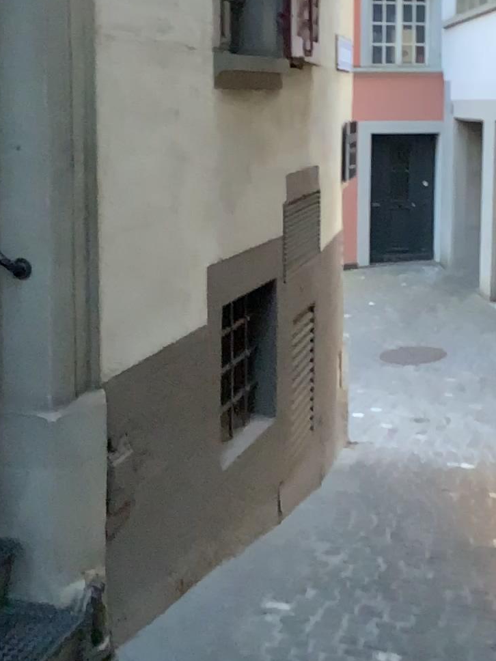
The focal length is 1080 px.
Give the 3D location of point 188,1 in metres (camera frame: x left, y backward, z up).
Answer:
(0.22, -3.85, 1.19)

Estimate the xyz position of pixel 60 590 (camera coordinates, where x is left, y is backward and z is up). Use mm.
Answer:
(551, -3358, -760)

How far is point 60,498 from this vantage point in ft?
10.8

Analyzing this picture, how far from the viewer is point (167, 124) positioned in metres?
3.70

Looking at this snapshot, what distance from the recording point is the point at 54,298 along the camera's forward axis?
3.13m

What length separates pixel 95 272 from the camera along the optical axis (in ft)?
10.9

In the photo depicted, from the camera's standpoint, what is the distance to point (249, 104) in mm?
4728

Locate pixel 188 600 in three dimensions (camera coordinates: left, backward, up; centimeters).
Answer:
(21, -411, -98)

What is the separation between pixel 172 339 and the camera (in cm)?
399

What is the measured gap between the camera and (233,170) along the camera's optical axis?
4.64 metres

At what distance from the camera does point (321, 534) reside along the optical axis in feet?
16.7

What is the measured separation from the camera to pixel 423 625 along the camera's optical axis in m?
4.06
